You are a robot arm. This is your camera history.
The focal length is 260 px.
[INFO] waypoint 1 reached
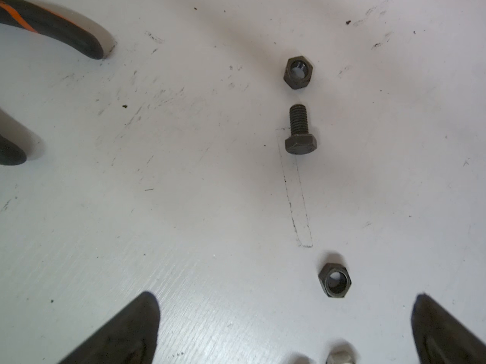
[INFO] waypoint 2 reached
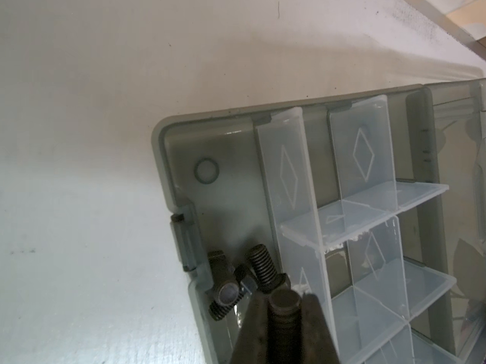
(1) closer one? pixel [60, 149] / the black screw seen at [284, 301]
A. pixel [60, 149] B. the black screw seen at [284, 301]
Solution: B
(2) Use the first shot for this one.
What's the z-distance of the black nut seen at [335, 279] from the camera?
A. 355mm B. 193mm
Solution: B
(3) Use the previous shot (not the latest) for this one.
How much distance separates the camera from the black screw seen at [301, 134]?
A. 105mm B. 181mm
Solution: B
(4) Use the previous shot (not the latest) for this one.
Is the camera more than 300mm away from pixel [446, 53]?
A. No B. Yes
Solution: A
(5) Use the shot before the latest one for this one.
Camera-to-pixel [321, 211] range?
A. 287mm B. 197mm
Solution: B
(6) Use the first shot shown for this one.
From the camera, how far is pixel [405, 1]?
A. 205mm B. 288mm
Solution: A
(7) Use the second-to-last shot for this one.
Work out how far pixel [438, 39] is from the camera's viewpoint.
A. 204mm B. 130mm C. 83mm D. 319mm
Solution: A
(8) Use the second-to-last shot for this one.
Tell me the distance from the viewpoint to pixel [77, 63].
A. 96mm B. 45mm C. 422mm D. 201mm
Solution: D
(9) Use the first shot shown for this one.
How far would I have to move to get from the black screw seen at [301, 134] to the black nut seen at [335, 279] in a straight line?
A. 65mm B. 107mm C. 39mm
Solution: B
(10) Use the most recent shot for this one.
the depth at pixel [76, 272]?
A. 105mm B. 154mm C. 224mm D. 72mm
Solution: B
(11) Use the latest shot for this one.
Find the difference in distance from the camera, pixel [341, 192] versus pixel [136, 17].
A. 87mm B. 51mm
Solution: B
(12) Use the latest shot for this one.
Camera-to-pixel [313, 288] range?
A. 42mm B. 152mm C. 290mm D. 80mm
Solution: B
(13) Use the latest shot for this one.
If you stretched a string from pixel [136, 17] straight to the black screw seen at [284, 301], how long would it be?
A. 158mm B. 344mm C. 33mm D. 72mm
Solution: A
